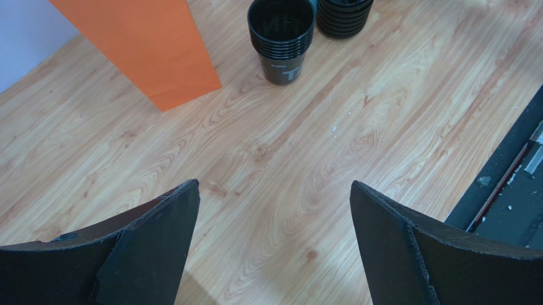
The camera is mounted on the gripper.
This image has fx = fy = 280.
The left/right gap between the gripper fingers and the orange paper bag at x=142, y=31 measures 15.4 cm to the left.
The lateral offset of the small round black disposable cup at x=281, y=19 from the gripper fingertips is 0.7 cm to the right.
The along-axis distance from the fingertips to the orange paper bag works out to 22.7 cm.
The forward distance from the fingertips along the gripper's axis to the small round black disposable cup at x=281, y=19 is 33.9 cm.
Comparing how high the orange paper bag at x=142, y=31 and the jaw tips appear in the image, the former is higher.
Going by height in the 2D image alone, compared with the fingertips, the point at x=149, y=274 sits lower.
